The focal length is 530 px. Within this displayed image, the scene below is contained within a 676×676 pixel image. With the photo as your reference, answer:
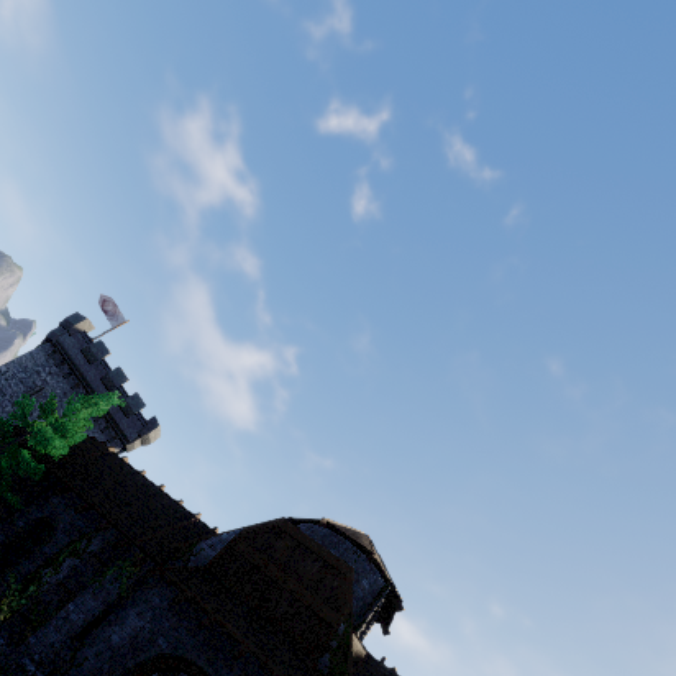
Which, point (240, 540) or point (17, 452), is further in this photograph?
point (17, 452)

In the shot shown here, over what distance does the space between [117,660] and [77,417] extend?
10230 mm

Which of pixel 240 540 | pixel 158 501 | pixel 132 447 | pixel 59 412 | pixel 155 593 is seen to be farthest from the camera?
pixel 132 447

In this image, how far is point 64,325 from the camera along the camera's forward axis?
39614mm

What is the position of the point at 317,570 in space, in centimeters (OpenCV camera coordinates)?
(-71, 765, 1629)

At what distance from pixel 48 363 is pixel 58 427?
71.9ft

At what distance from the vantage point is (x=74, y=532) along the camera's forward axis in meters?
19.2

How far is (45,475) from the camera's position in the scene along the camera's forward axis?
20607 mm

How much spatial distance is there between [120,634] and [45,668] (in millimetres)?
4035

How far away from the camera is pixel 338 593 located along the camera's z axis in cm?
1572

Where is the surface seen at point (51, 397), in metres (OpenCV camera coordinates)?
(-11.69, 2.52, 20.25)

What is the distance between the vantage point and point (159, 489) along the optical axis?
75.4ft

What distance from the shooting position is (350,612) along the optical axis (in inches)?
599

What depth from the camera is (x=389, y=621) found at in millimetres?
21773

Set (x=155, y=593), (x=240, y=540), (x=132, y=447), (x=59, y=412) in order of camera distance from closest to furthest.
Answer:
(x=155, y=593)
(x=240, y=540)
(x=59, y=412)
(x=132, y=447)

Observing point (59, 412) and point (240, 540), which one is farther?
point (59, 412)

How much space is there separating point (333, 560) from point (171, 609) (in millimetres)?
5328

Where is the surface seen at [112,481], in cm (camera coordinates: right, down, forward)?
(-1009, 646, 2193)

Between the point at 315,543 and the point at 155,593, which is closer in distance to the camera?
the point at 155,593

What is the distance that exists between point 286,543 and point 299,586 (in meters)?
1.60

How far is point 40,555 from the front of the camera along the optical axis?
18180 mm

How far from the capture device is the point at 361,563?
66.8 ft

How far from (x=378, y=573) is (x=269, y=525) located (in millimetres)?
6021
